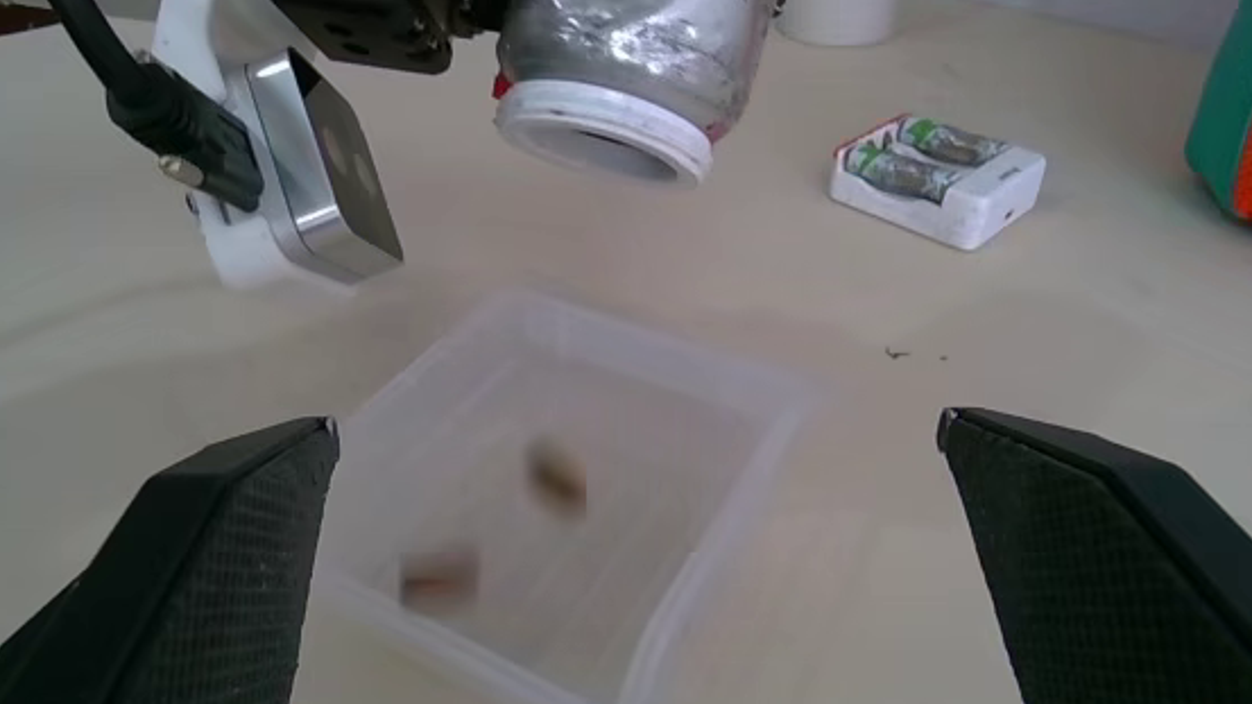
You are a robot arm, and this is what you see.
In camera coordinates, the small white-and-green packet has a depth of thirty-seven centimetres.
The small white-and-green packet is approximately nine centimetres in width.
